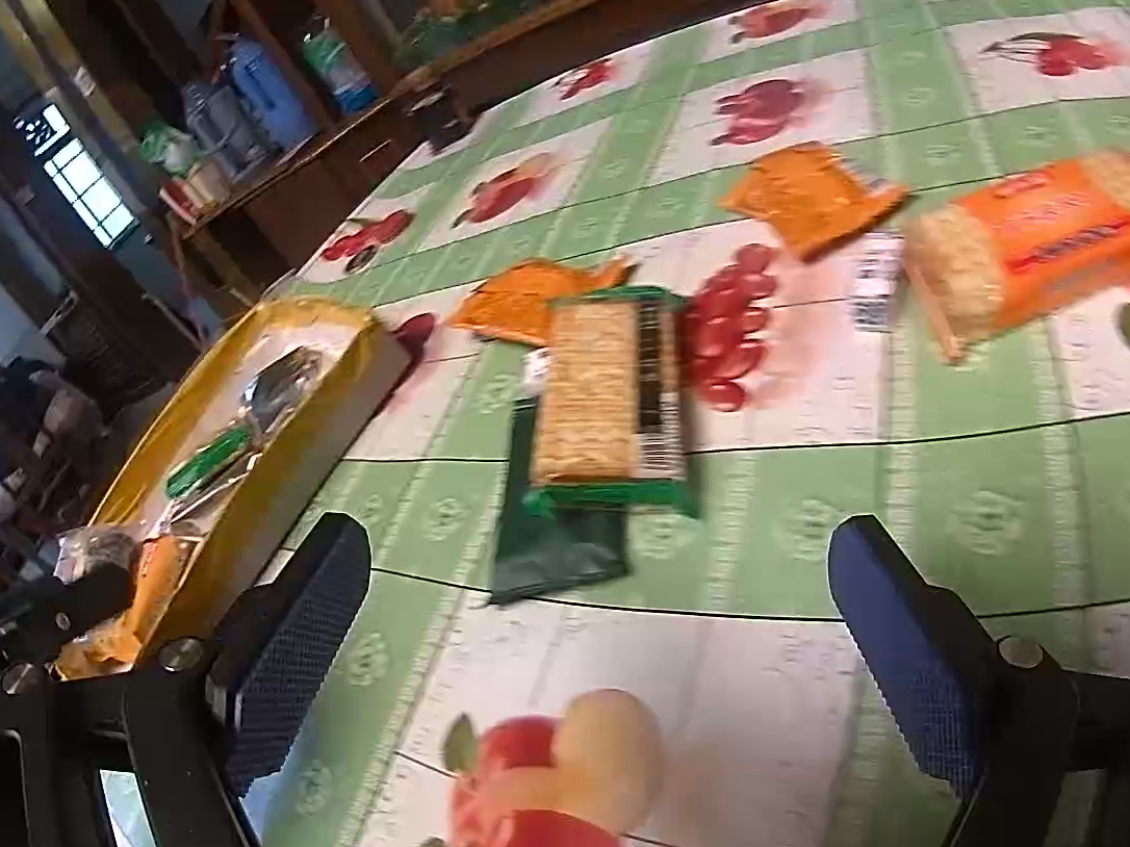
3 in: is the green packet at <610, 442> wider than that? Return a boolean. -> false
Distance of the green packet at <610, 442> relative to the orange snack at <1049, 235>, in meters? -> roughly 0.165 m
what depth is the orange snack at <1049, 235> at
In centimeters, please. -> roughly 17.4 cm
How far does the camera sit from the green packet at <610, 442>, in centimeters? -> roughly 20.1 cm
